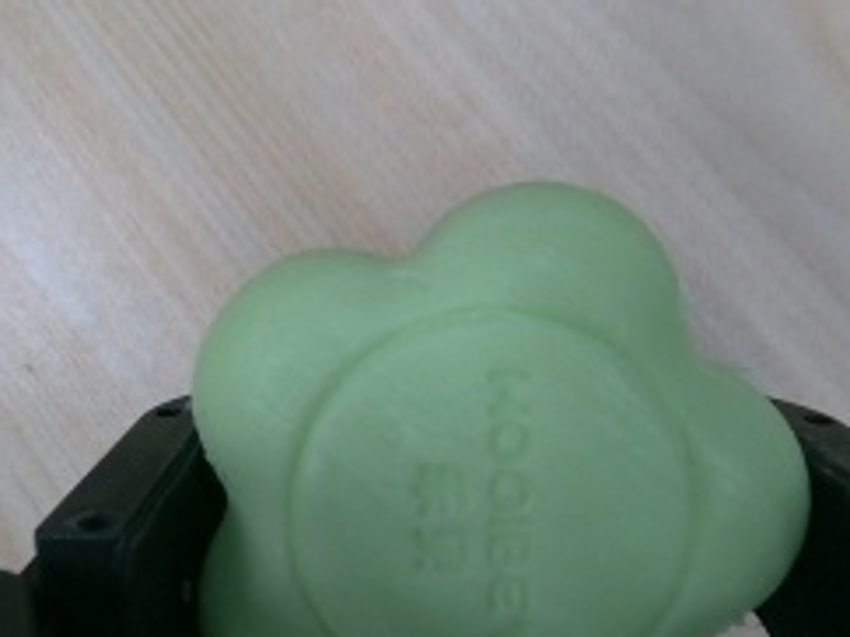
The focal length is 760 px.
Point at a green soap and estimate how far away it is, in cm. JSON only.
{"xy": [515, 484], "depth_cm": 6.8}
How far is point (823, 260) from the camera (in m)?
0.140
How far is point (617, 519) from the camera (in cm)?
6.9
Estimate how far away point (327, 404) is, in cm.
6.9
